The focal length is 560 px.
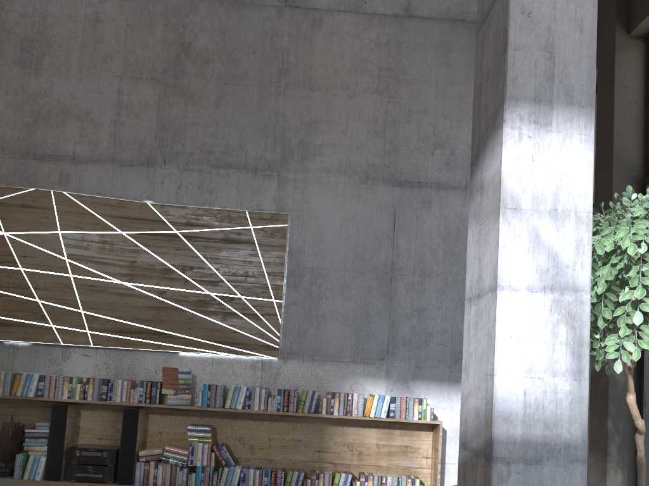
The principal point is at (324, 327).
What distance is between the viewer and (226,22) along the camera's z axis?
19.6 feet

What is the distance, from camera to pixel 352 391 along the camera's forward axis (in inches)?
225

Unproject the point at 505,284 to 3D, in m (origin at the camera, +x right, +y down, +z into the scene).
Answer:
(0.77, -0.18, 2.38)

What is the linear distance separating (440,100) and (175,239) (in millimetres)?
3197

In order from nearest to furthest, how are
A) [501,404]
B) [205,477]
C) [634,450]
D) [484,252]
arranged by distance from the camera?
[501,404] < [484,252] < [634,450] < [205,477]

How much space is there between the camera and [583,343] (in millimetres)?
2368

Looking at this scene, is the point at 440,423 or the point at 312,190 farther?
the point at 312,190

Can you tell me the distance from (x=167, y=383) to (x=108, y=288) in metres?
1.16

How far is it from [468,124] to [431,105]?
1.46ft

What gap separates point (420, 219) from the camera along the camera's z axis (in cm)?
588

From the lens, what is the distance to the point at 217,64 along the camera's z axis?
593cm

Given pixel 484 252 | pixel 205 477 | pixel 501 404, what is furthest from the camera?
pixel 205 477

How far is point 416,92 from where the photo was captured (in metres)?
5.99

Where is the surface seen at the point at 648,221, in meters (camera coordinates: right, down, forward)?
(1.42, -0.46, 2.43)

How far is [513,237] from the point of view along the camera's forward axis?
240cm

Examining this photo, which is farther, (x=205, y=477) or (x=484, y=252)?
(x=205, y=477)

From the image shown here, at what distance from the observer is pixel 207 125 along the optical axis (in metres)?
5.88

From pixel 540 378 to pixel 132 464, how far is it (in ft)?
13.7

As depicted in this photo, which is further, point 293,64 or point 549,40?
point 293,64

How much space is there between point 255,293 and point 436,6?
3.59 meters

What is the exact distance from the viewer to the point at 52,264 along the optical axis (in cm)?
544

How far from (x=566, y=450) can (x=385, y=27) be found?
5.31 meters

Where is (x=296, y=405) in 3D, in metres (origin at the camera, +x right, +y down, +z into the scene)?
(-0.27, 0.77, 5.42)
